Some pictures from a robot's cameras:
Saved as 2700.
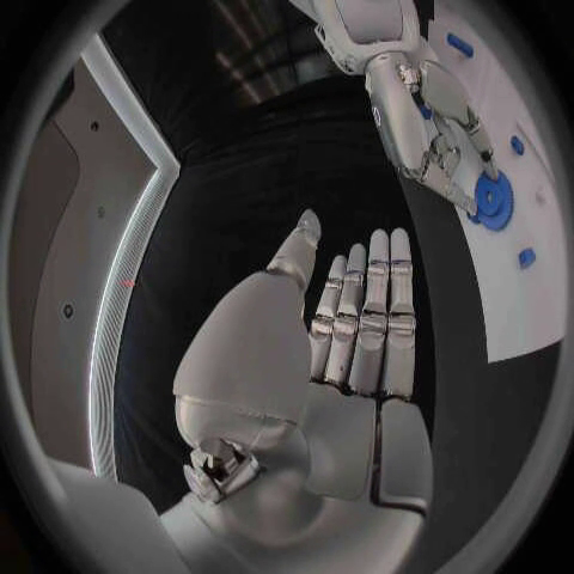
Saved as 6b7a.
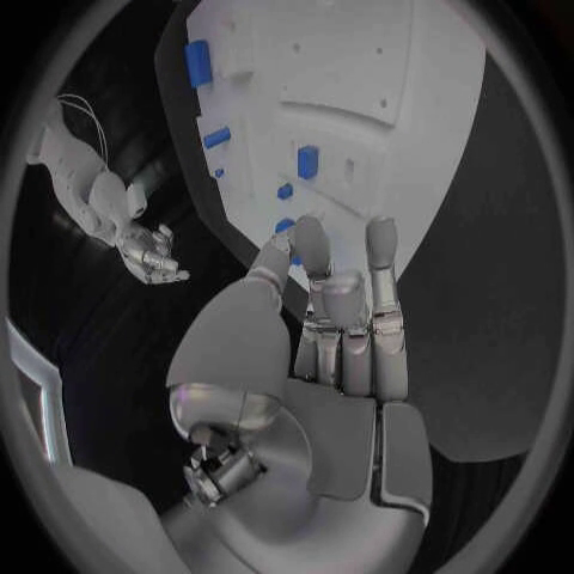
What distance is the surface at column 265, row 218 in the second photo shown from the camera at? It's 10.4 in away.
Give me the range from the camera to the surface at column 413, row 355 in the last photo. 7.8 in, roughly.
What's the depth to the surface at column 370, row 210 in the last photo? The depth is 5.3 in.
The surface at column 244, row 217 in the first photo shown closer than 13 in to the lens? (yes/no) no
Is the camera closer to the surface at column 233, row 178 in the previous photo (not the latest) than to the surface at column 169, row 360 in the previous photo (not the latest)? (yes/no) no
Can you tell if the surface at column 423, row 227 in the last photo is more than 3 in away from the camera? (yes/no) yes
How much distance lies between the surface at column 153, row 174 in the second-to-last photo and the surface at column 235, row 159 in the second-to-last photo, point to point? Looks like 31.9 in.
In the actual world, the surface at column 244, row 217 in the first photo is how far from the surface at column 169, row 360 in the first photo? Looks like 25.9 in.
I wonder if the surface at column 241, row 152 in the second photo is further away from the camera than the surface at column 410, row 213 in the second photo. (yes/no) yes
